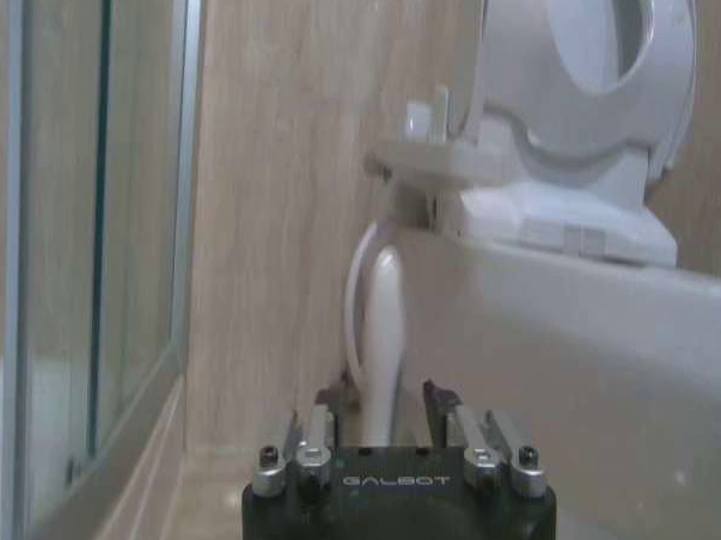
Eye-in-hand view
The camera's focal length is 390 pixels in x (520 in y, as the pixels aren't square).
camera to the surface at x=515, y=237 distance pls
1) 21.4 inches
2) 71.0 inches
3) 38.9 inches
1
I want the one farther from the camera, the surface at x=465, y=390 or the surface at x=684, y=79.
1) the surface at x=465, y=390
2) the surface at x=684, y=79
2
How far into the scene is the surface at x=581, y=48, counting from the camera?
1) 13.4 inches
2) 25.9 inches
2
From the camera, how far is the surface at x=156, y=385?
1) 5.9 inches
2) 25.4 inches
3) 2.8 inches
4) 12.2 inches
2
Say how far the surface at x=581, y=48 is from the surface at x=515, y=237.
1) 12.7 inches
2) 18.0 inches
1
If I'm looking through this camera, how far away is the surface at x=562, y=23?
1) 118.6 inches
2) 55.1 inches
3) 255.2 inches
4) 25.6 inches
4
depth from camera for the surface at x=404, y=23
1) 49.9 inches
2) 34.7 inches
2
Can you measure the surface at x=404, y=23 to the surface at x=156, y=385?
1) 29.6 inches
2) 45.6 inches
1
